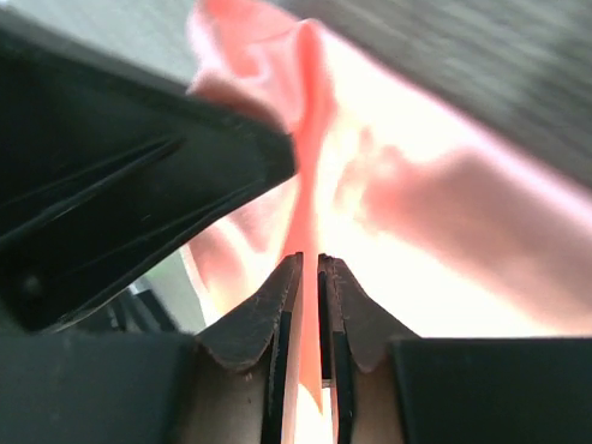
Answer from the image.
Let me check the distance from the point at (155, 306) to the point at (61, 135). Use inches. Number only. 12.4
What's the 3D distance the point at (33, 275) to the point at (332, 43), in inches? Number only. 4.1
how far the point at (418, 228) from the point at (341, 123)
Use inches. Number only. 1.6
Would the point at (155, 306) be more than 10in from the camera in this shot? (Y/N) Y
Can you tell how far the point at (341, 123) is from the camera, in inches? Number only. 5.9
From this vantage point, how far off is the point at (61, 135), in inches? Number only. 3.9
